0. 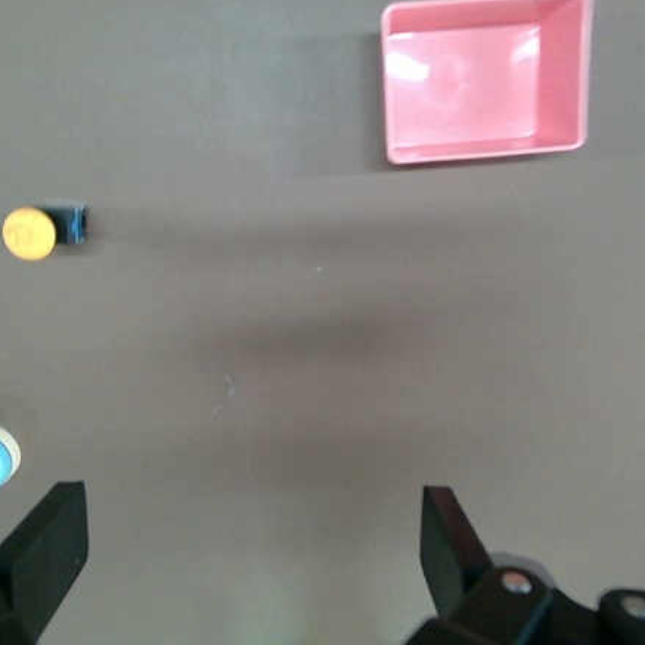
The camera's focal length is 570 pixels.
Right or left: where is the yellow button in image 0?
Left.
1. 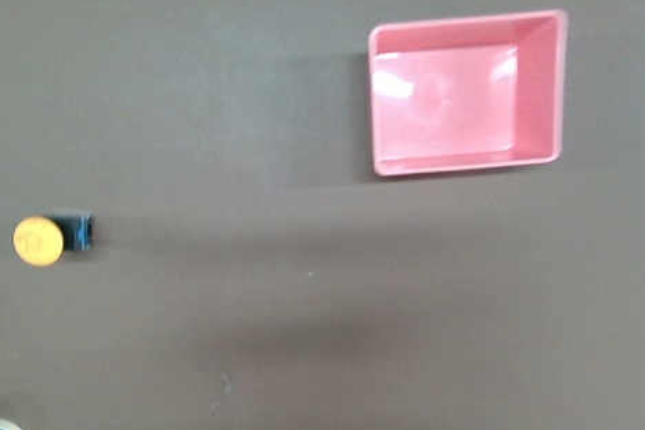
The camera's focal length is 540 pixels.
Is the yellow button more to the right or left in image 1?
Left.
